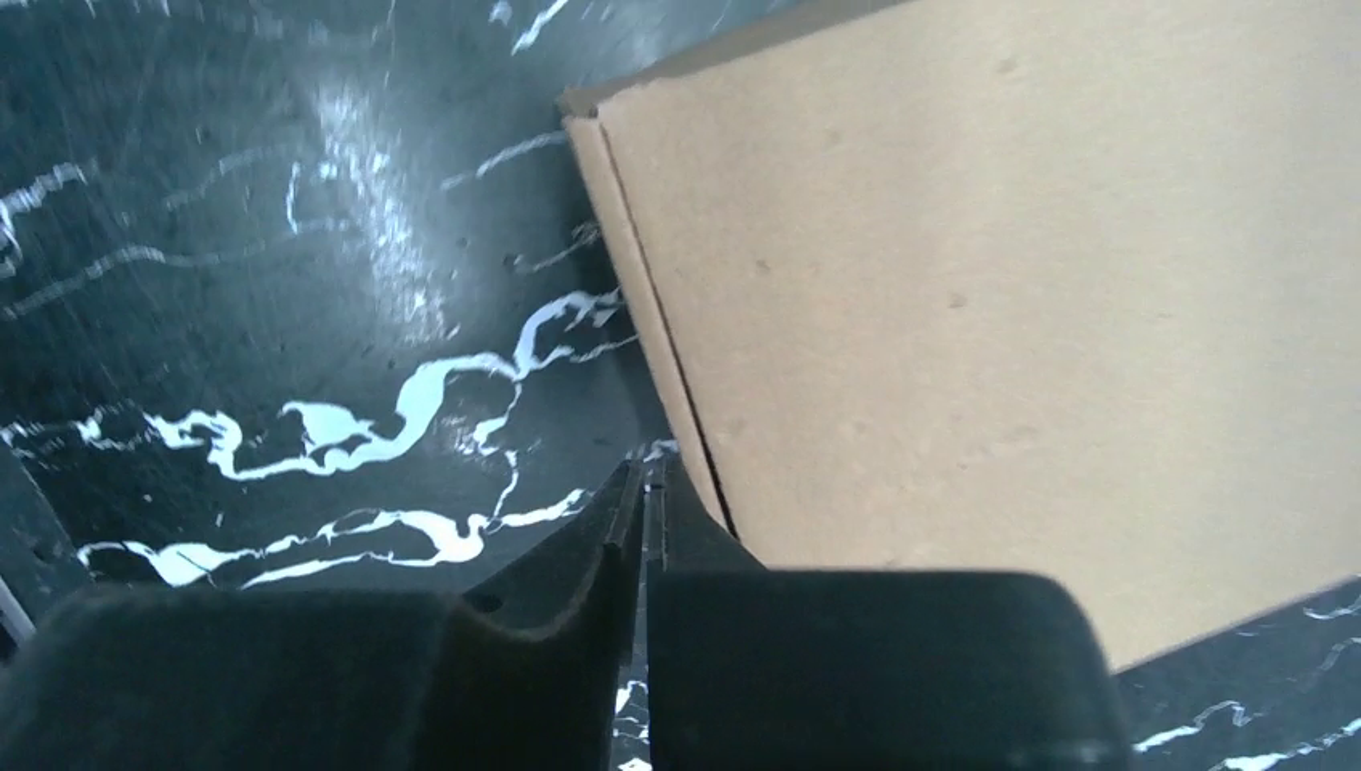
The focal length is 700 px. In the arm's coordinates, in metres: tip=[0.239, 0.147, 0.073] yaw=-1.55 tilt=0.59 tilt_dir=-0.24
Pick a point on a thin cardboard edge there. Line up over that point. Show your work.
Thin cardboard edge there: at (588, 137)
Where the gripper would land: (618, 390)
Offset right in the picture ≈ -0.010 m
Offset up in the picture ≈ 0.068 m
Picture right, in the arm's axes = (cos(yaw), sin(yaw)) = (cos(-1.55), sin(-1.55)) = (0.021, -1.000)
Picture up, in the arm's axes = (-sin(yaw), cos(yaw)) = (1.000, 0.021)
Move = offset right × picture right + offset up × picture up = -0.010 × (0.021, -1.000) + 0.068 × (1.000, 0.021) = (0.068, 0.011) m
New position = tip + move = (0.239, 0.147) + (0.068, 0.011) = (0.307, 0.158) m
Length of the move = √(0.068² + 0.011²) = 0.069 m
Lined up already (within 0.02 m)? 0.069 ≥ 0.02, so no
